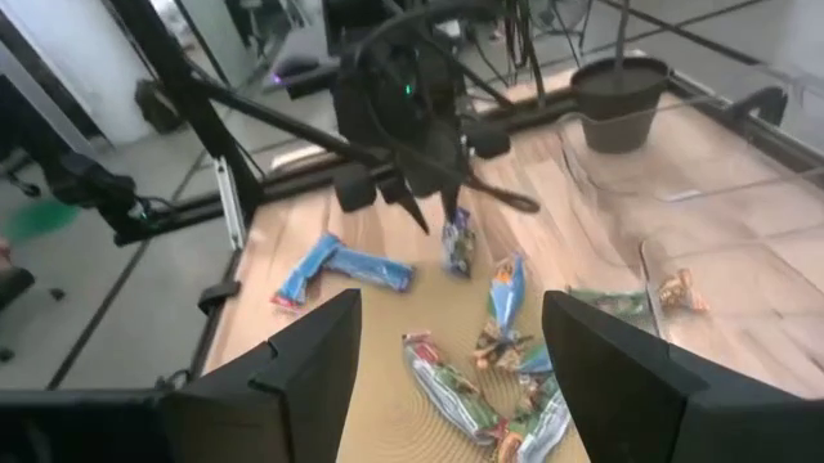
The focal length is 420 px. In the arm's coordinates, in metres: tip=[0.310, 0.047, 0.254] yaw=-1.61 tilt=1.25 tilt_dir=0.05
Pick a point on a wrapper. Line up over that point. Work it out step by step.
Wrapper: at (456, 396)
Going straight down, the gripper lands: below the image
Offset right in the image ≈ -0.036 m
Offset up in the image ≈ 0.116 m
Image right, in the arm's axes = (cos(yaw), sin(yaw)) = (cos(-1.61), sin(-1.61)) = (-0.039, -0.999)
Image up, in the arm's axes = (-sin(yaw), cos(yaw)) = (0.999, -0.039)
Move = offset right × image right + offset up × image up = -0.036 × (-0.039, -0.999) + 0.116 × (0.999, -0.039) = (0.117, 0.031) m
Target = tip + move = (0.310, 0.047) + (0.117, 0.031) = (0.427, 0.078) m
Length of the move = √(0.117² + 0.031²) = 0.121 m
Lined up already (within 0.02 m)? 0.121 ≥ 0.02, so no
